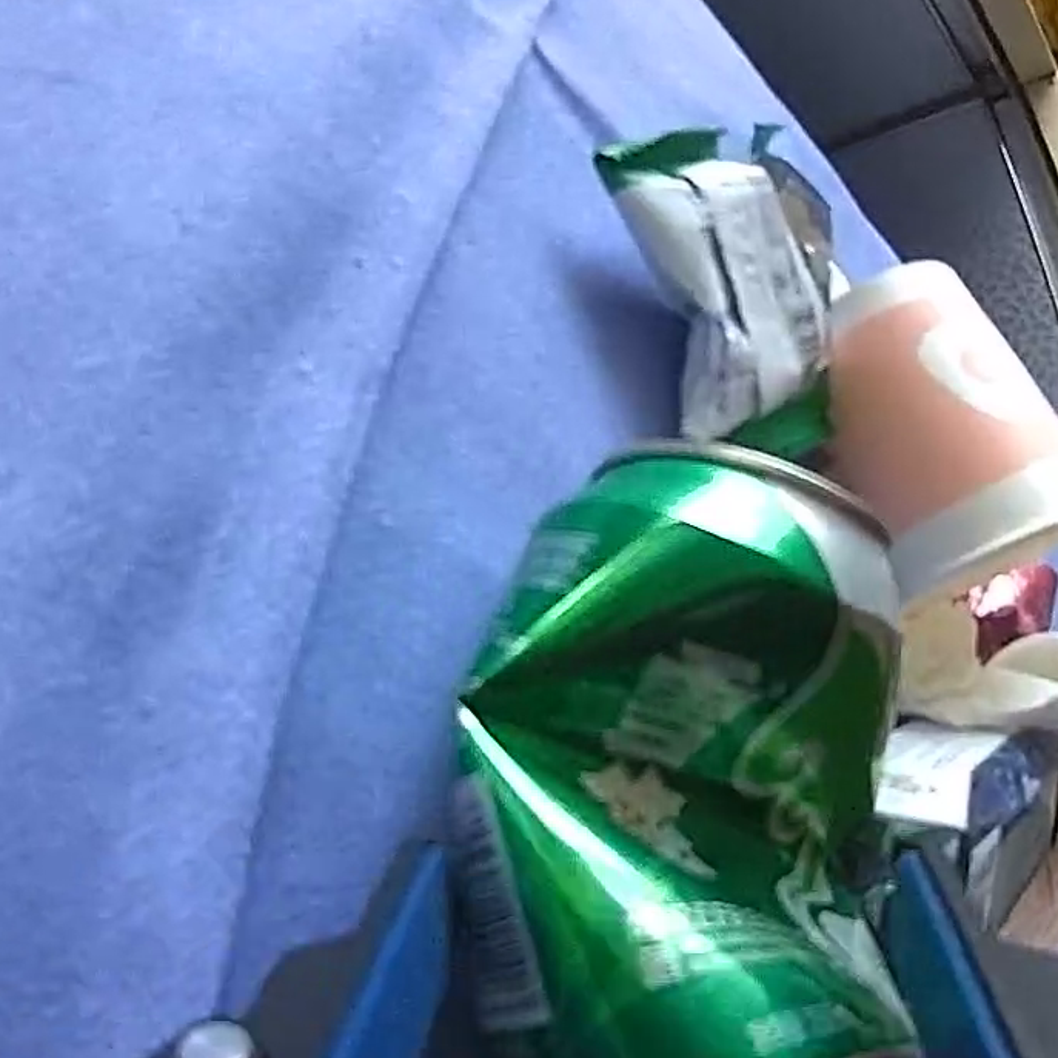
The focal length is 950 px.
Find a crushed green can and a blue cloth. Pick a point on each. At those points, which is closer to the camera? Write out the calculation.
Crushed green can: at (675, 707), depth ≈ 12.6 cm
Blue cloth: at (34, 297), depth ≈ 9.1 cm
Depths: 9.1 < 12.6
Closer to the camera: blue cloth
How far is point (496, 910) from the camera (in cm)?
12.0
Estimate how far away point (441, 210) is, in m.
0.153
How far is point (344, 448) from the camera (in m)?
0.129
